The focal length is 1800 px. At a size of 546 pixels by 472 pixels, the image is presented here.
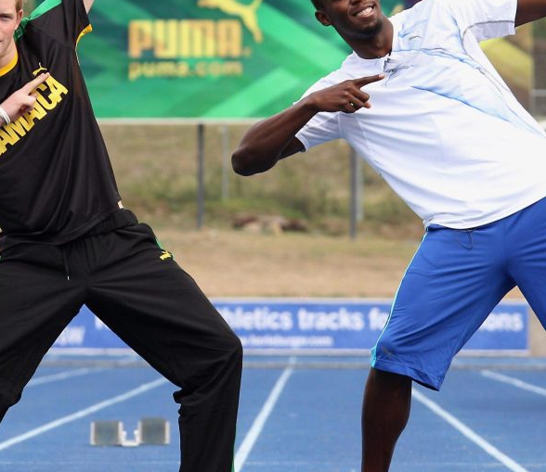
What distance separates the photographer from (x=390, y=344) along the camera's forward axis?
6.31 m

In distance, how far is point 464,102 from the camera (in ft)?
20.5

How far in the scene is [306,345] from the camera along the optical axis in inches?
1014

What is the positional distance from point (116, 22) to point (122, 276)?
25.4 metres

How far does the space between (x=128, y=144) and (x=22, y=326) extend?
152 ft

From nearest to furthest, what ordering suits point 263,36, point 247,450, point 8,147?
point 8,147, point 247,450, point 263,36

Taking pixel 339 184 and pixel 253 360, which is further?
pixel 339 184

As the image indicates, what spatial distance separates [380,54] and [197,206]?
3331 centimetres

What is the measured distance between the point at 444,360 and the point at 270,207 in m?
37.3

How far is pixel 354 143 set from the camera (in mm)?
6559

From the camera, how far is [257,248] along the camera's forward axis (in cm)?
3926

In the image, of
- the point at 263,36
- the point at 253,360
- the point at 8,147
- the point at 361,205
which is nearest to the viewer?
the point at 8,147

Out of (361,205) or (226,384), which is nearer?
(226,384)

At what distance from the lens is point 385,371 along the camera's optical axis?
6390 mm

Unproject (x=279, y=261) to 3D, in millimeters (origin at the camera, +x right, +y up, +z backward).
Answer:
(150, -537, -38563)

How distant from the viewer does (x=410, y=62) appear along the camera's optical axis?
247 inches

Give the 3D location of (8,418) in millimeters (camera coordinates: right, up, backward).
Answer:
(-2116, -1465, -14507)

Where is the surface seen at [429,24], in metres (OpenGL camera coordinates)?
(0.55, 0.75, -6.31)

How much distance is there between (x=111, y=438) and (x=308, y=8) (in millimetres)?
20644

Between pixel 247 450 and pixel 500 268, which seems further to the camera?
pixel 247 450

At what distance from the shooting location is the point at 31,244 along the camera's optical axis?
6.30m

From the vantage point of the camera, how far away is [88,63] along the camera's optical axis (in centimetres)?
3164

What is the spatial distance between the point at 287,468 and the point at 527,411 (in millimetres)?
5956
